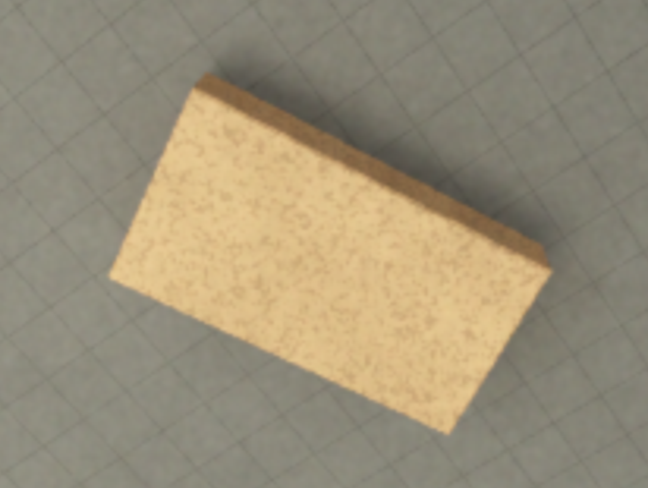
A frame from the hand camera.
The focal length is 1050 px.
Q1. How much distance separates the camera from the box located at (328, 256)? Round it.
A1. That's 27 cm.

Q2. Based on this photo, what's the distance between the box located at (328, 256) and the point at (489, 228)? Round it.
A2. My estimate is 4 cm.

Q3. Looking at this photo, what's the depth of the point at (489, 228)? Round it.
A3. I'd estimate 27 cm.

Q4. What's the distance from my viewpoint to the point at (149, 168)? Round it.
A4. Roughly 29 cm.

Q5. Find the real distance, not the image one, between the point at (489, 262) and the point at (363, 247). Round it.
A5. About 3 cm apart.

Q6. i need the depth for the point at (489, 262)
Round it.
A6. About 27 cm from the camera.

Q7. From this vantage point, how far off is the point at (363, 247)? Round it.
A7. I'd estimate 27 cm.

